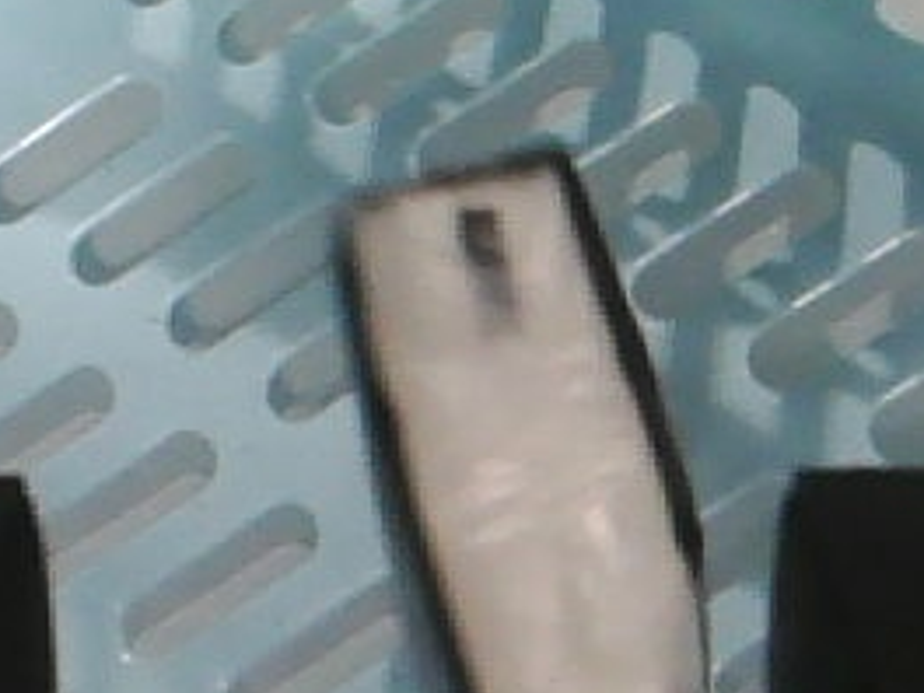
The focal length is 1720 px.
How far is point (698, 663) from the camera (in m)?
0.175
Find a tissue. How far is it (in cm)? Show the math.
Pixel: (523, 463)
Edge pixels: (379, 508), (672, 440)
Apparent span = sqrt((672 - 379)^2 + (508 - 440)^2) = 301 px
Real span ≈ 3.2 cm
Distance from the camera = focal length * real span / apparent span = 1720 * 3.2 / 301 = 18.3 cm
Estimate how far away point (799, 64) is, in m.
0.292
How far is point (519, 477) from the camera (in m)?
0.178
